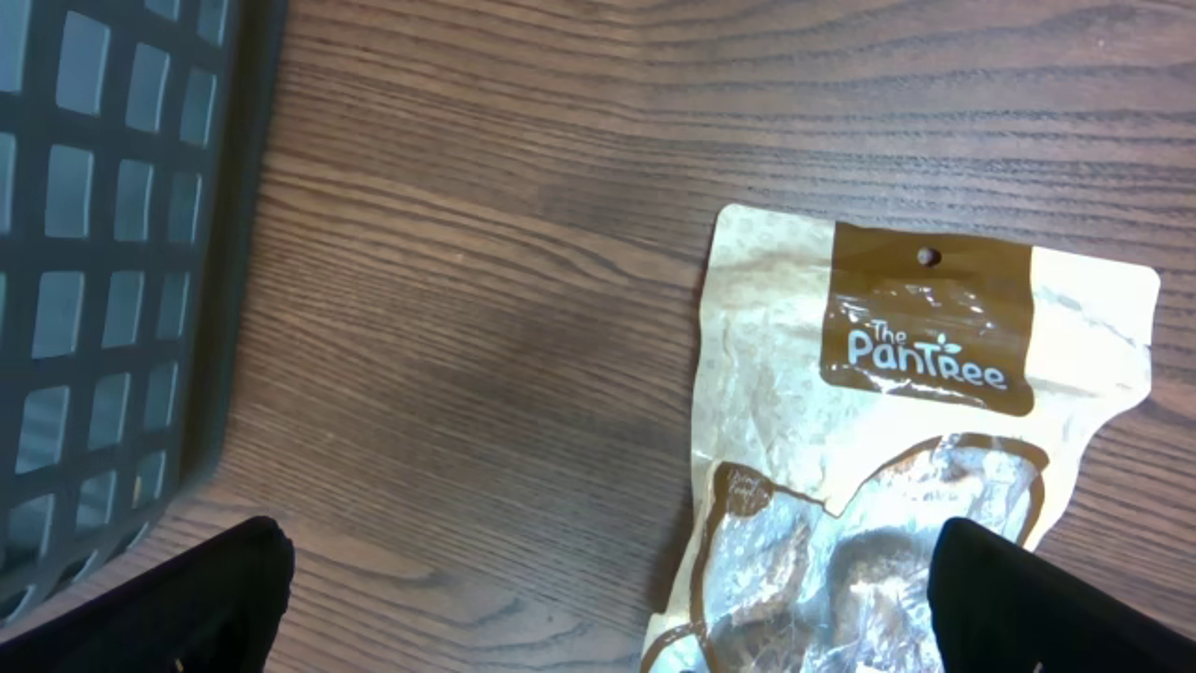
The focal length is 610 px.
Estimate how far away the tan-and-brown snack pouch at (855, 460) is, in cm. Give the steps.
Physical span ≈ 13.6 cm
Edge pixels: (694, 434), (1069, 496)
Span in the image = √((1069 − 694)² + (496 − 434)²) = 380 px
Distance from the camera = focal length × physical span / span in the image = 610 × 13.6 / 380 = 21.8 cm
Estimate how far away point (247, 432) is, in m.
0.285
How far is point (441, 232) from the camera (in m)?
0.260
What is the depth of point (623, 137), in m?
0.243
